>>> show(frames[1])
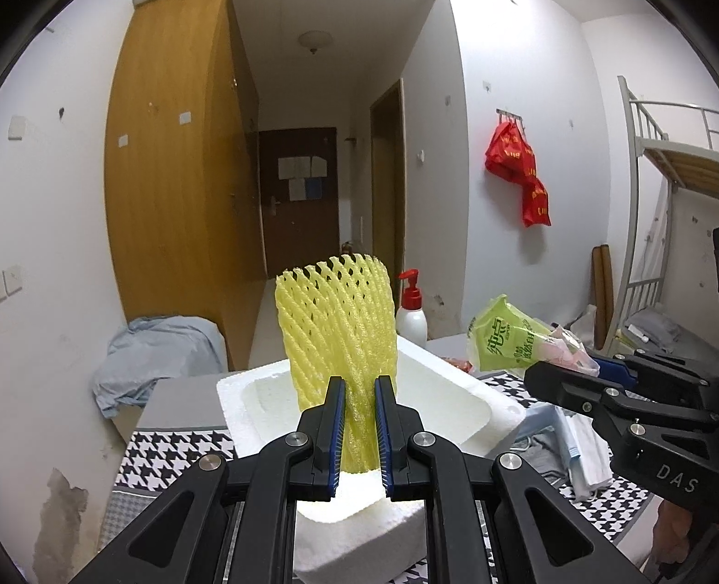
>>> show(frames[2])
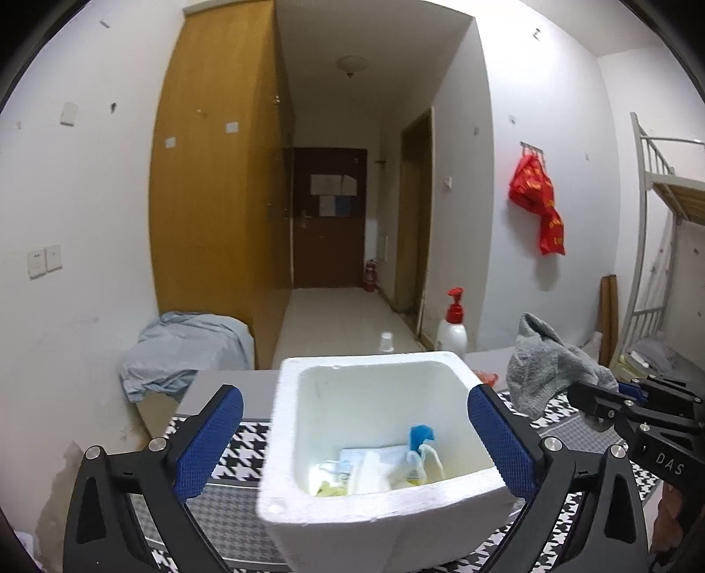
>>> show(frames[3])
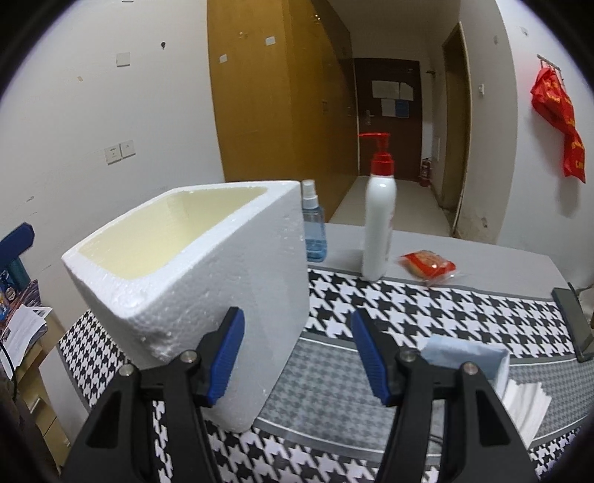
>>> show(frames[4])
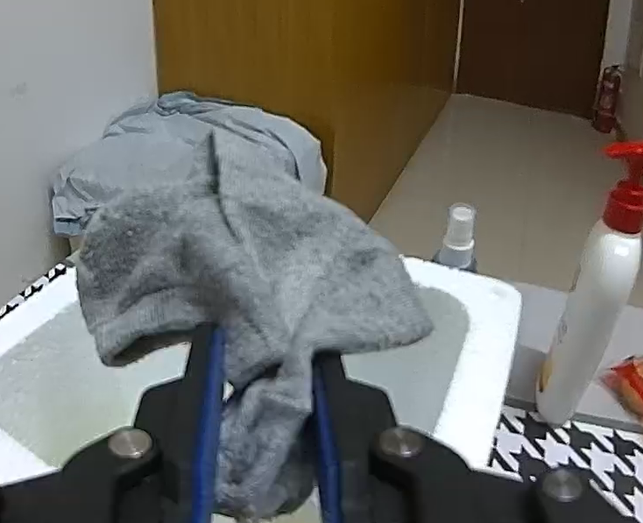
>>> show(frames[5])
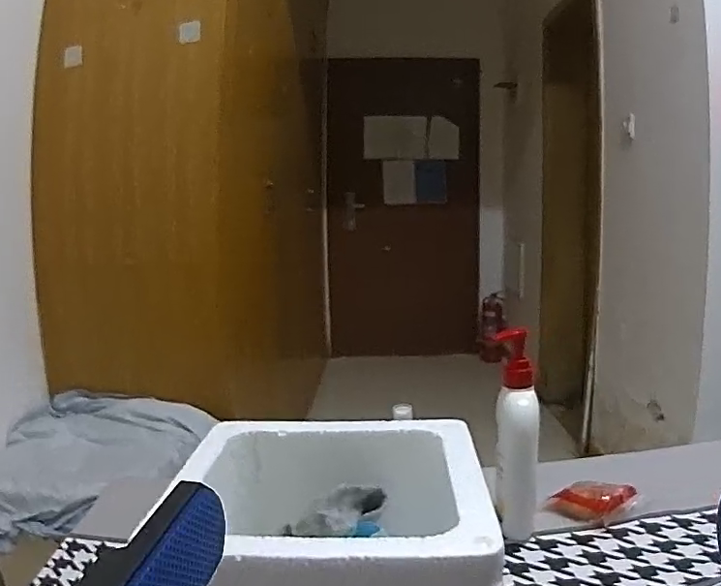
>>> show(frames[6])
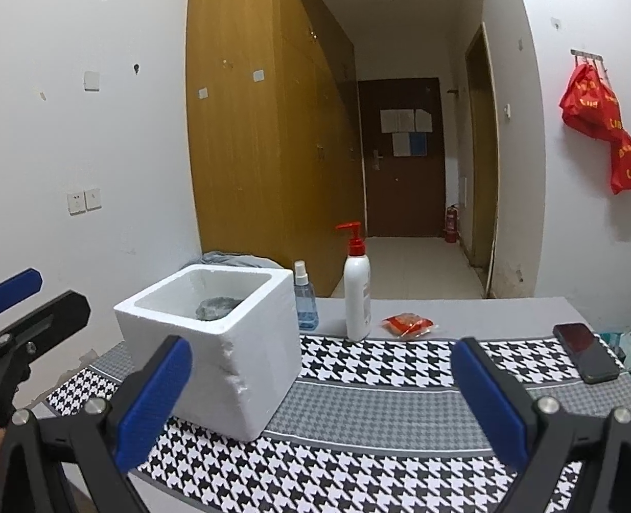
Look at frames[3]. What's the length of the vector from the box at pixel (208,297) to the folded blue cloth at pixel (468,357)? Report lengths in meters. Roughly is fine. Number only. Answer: 0.2
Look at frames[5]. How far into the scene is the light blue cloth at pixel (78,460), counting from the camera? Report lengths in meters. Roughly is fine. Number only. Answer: 1.3
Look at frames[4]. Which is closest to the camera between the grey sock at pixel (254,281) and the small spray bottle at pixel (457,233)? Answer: grey sock
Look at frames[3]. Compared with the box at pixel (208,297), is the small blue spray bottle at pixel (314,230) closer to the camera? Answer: No.
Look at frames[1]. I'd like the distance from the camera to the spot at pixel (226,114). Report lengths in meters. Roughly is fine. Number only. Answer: 1.4
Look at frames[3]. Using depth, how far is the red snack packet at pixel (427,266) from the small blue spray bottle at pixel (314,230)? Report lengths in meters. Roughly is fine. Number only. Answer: 0.2
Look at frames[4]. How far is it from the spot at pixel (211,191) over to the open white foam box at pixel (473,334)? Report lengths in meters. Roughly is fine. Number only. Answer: 0.1
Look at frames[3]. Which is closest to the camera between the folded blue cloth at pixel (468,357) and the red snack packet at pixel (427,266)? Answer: folded blue cloth
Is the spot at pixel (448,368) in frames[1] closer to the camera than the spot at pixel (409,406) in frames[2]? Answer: Yes.
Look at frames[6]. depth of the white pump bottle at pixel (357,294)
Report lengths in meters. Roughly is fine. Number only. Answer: 0.5
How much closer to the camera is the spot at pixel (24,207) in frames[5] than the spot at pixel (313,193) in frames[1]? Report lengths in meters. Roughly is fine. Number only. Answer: 2.1
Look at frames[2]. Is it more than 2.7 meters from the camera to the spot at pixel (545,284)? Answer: No.
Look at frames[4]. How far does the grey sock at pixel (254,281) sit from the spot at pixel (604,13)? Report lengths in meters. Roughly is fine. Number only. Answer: 3.8
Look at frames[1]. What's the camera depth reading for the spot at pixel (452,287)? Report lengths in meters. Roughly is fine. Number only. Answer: 1.6
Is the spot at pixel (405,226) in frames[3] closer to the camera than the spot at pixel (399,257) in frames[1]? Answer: Yes.
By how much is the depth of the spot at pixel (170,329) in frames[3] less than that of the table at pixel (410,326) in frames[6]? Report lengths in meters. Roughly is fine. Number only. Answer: 0.4
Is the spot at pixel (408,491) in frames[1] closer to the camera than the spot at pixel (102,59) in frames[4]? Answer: Yes.
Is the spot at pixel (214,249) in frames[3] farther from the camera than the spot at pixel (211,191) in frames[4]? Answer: No.
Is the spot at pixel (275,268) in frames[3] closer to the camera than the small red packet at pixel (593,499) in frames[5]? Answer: Yes.
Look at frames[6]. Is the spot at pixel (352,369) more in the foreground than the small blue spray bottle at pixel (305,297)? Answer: Yes.
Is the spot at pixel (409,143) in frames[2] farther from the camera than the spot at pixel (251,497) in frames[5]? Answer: Yes.
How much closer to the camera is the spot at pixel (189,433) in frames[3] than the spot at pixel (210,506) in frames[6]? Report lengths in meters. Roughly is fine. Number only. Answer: 0.2
